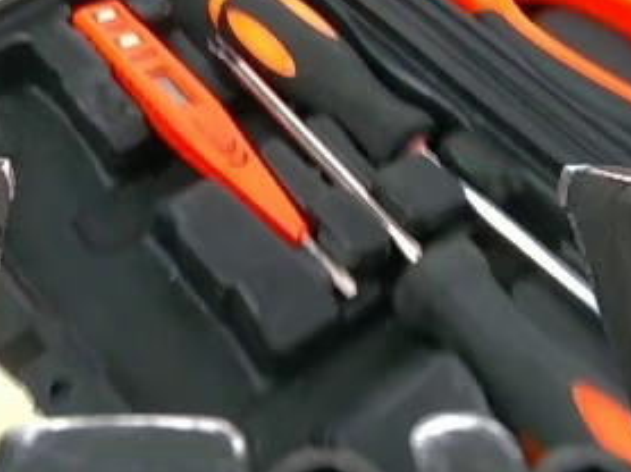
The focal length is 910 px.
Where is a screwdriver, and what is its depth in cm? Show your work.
Location: (182, 110)
Opposite edges: (196, 170), (239, 129)
Apparent size = √((239 − 196)² + (170 − 129)²) = 59 px
Real size ≈ 1.6 cm
Distance from the camera = focal length × real size / apparent size = 910 × 1.6 / 59 = 24.7 cm
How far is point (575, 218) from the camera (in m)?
0.101
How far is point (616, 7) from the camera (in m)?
0.264
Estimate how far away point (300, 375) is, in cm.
21.3
